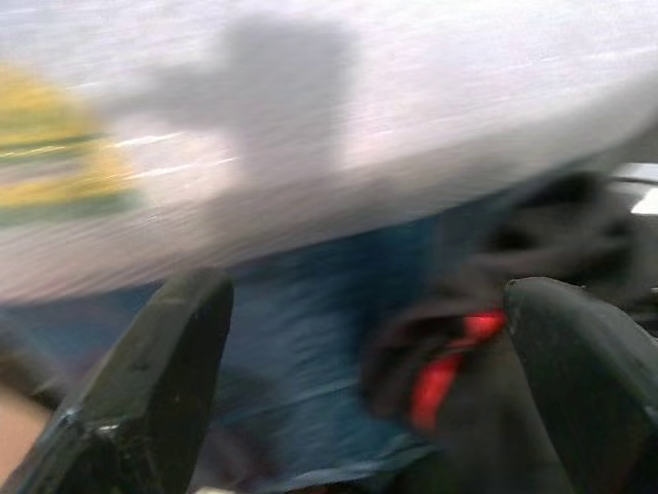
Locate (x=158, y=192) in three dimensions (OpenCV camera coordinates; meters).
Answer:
(-0.073, -0.023, 0.175)

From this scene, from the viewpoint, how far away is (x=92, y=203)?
0.17m

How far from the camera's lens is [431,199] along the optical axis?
0.26 meters

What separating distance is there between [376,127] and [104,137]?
0.366 ft

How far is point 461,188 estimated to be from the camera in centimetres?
26.0

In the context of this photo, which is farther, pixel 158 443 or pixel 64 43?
pixel 64 43

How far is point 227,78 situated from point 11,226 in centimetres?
10.5

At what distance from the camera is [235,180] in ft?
0.61

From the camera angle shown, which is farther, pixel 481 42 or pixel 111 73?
pixel 481 42

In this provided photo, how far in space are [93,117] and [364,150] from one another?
11.3 cm

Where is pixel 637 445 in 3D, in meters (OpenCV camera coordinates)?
(0.045, 0.029, 0.061)

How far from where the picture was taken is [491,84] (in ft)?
0.65

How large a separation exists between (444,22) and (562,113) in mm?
122

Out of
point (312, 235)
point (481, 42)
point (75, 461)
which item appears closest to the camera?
point (75, 461)

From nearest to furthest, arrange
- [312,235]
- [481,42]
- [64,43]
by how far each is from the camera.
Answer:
[64,43] < [481,42] < [312,235]

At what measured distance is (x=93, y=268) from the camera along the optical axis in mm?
200

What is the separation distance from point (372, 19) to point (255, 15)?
43 mm

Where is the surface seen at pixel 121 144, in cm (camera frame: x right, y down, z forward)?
(-7.7, -3.7, 15.2)

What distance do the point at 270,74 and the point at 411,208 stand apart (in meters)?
0.13

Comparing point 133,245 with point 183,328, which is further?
point 133,245

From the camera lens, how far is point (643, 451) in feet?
0.20

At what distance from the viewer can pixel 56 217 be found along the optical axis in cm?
16.7

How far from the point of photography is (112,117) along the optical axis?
0.14 meters
